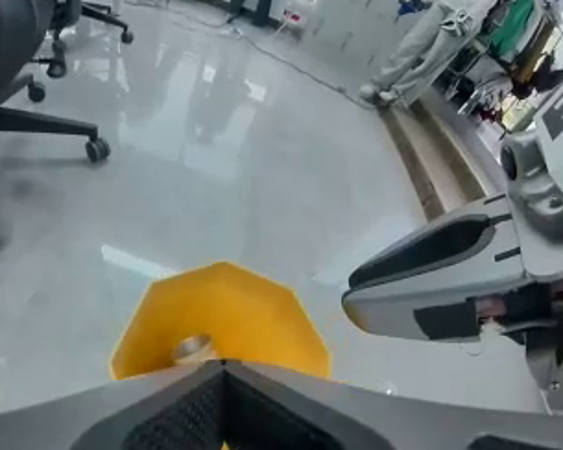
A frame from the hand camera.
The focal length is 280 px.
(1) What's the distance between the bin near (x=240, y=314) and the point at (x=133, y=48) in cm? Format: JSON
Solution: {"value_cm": 149.0}
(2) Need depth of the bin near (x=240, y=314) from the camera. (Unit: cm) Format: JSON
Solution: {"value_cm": 37.9}
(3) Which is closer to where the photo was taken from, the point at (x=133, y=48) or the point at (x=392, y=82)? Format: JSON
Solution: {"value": "point at (x=133, y=48)"}
